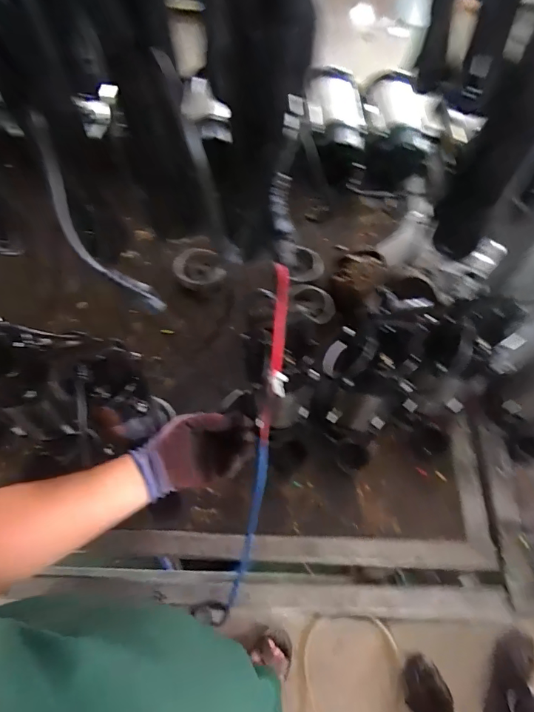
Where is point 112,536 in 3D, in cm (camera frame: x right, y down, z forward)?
(-23.6, 27.4, 68.7)

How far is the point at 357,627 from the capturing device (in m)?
1.266

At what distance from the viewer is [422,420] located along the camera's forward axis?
75.2 centimetres

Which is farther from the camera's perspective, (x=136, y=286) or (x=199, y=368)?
(x=199, y=368)

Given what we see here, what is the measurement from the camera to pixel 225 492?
73.6cm

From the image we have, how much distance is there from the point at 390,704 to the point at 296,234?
4.049 feet

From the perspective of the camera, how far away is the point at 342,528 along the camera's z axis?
28.73 inches

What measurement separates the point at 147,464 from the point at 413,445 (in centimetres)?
43.0

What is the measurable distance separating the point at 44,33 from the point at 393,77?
3.197ft

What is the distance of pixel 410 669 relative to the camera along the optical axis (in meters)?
1.197

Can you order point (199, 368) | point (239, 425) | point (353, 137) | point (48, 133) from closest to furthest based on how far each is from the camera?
point (48, 133)
point (239, 425)
point (199, 368)
point (353, 137)

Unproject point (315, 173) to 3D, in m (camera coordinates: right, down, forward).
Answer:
(0.109, -0.408, 1.010)

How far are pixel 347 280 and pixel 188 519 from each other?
50.7 centimetres

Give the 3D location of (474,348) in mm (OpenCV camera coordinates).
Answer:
(261, -10, 568)

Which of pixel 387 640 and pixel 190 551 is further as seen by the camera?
pixel 387 640

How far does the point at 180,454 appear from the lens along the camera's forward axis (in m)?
0.632

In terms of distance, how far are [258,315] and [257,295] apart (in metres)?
0.023

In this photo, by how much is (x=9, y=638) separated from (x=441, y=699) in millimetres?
1270

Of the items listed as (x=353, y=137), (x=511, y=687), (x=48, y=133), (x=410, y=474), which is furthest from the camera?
(x=511, y=687)

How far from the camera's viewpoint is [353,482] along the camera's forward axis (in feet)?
2.380

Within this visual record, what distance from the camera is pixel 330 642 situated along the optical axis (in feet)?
4.135

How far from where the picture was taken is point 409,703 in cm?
117.9
